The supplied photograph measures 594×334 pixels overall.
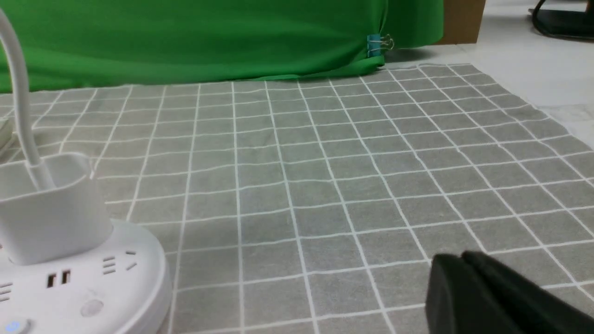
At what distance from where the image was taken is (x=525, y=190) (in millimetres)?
403

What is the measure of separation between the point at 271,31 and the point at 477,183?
0.365 m

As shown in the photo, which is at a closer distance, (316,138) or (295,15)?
(316,138)

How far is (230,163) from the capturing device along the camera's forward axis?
45.0 centimetres

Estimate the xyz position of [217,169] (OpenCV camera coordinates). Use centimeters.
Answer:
(-9.2, -0.5, 44.2)

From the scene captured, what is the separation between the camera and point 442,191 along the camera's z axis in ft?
1.325

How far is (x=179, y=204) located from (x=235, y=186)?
5.5 centimetres

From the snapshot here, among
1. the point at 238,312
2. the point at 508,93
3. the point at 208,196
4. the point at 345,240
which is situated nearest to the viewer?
the point at 238,312

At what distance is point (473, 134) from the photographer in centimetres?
49.1

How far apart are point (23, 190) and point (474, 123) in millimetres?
462

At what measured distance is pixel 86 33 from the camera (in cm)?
58.9

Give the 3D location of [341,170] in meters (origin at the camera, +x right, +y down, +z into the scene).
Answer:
(0.037, -0.005, 0.437)

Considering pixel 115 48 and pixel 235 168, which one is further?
pixel 115 48

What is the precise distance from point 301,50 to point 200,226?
35.9cm

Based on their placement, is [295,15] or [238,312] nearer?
[238,312]

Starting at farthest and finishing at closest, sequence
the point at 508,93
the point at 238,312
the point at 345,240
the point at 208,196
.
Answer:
the point at 508,93 → the point at 208,196 → the point at 345,240 → the point at 238,312

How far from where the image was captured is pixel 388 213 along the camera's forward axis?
379mm

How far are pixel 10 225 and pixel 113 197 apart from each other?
0.447 ft

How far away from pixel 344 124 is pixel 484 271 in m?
0.432

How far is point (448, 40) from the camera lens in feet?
2.464

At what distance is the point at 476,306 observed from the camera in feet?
0.279

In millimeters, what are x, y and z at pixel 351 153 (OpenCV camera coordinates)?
(50, -24, 463)

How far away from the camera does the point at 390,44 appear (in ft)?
2.154
